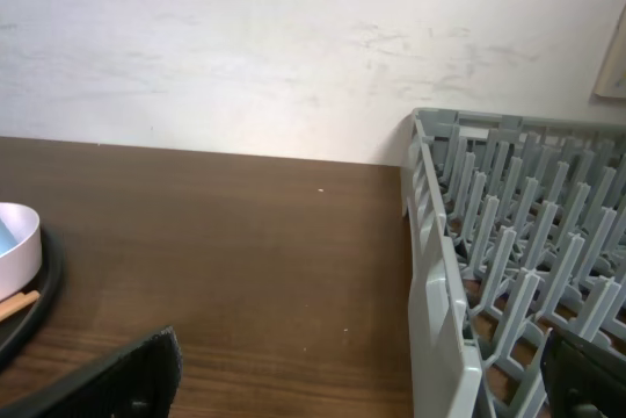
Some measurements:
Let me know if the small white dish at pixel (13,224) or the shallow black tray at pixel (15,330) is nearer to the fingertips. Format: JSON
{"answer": "shallow black tray"}
